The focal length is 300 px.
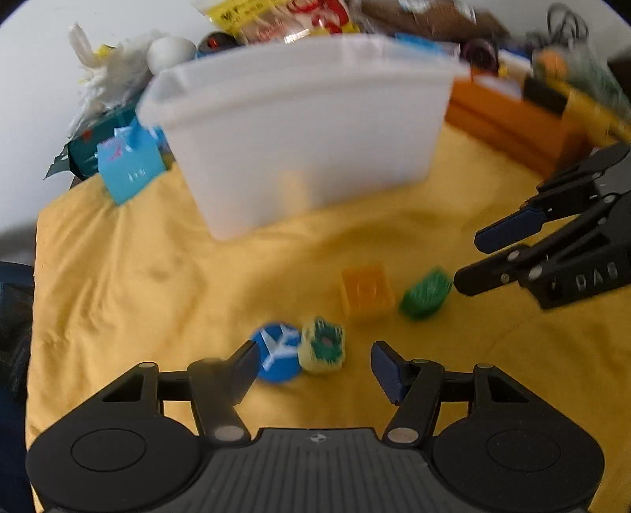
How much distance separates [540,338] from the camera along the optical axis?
0.175 m

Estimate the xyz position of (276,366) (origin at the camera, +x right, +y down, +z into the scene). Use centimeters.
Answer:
(-2.4, 5.4, 17.7)

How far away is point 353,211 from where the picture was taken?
0.878 ft

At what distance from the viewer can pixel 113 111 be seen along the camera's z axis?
36.0 cm

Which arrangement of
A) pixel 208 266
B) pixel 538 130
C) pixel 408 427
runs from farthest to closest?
pixel 538 130
pixel 208 266
pixel 408 427

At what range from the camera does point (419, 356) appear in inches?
7.19

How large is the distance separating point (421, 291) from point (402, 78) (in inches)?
6.43

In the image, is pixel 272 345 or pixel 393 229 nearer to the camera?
pixel 272 345

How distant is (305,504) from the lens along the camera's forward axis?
41mm

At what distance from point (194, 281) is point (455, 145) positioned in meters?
0.360

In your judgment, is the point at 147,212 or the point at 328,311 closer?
the point at 328,311

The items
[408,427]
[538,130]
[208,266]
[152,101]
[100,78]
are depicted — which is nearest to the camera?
[408,427]

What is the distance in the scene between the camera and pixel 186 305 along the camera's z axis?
8.16 inches

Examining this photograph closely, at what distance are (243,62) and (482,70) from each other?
409 millimetres

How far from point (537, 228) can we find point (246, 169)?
0.215 m

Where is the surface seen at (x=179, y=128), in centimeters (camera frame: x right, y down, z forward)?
(-8.9, -10.0, 16.1)

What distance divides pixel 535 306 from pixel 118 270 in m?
0.376

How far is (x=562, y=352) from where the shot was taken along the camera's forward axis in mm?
164

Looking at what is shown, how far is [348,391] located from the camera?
17.3cm

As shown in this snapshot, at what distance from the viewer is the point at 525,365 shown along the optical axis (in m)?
0.165

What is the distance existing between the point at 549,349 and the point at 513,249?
0.354 feet

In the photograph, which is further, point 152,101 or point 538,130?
point 538,130

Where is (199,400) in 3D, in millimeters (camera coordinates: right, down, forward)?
(-32, 34, 73)
